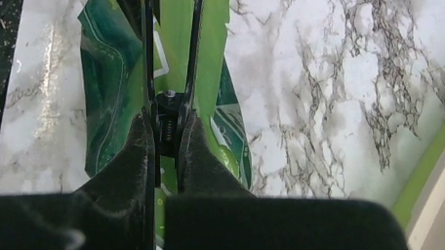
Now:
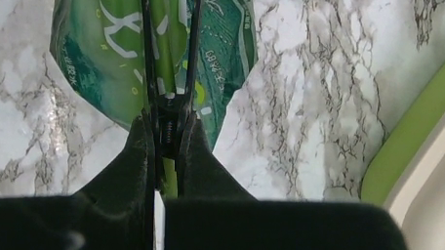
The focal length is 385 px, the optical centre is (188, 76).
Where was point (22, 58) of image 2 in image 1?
[41, 179]
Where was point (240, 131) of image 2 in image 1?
hidden
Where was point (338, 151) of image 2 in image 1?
out of view
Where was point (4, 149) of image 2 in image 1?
out of view
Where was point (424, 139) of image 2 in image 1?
hidden
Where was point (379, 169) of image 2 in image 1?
out of view
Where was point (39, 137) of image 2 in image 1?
out of view
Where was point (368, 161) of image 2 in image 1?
out of view
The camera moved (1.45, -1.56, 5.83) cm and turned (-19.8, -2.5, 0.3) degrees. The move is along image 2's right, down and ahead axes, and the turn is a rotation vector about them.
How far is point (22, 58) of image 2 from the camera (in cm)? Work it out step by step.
Same point in image 1: (41, 179)
Lens distortion: small
Without the rotation = (41, 179) rotated by (19.8, 2.5, -0.3) degrees = (64, 44)
Disparity in x = 64 - 22 = 42 px
Pixels from centre = 64 - 188 = -124 px
Depth = (focal length * move right - pixels from centre * move ahead) / disparity = (385 * 1.45 - (-124) * 5.83) / 42 = (558.25 - (-722.92)) / 42 = 1281.17 / 42 = 30.5 cm
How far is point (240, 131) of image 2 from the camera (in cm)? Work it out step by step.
Same point in image 1: hidden, so can't triangulate
Depth: about 32.6 cm
